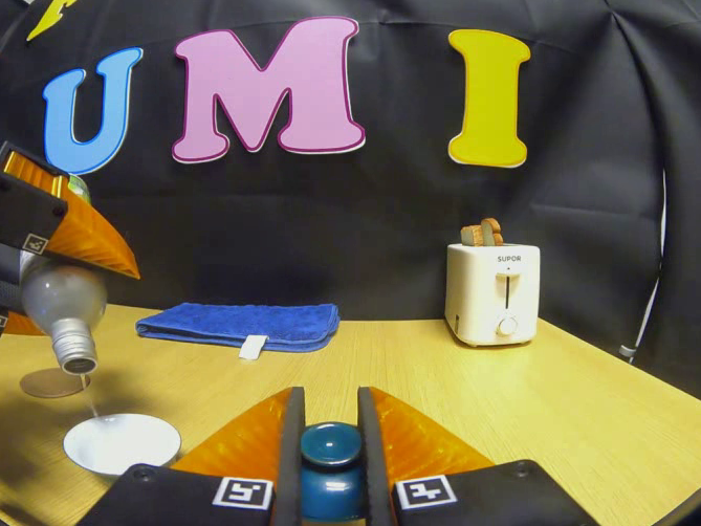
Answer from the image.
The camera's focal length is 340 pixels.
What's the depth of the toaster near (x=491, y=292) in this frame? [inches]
18.4 inches.
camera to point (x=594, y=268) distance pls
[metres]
0.558 metres.
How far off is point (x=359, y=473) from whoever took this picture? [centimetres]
9.2 centimetres.
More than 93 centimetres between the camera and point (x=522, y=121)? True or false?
False.
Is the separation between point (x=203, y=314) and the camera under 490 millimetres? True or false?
False.
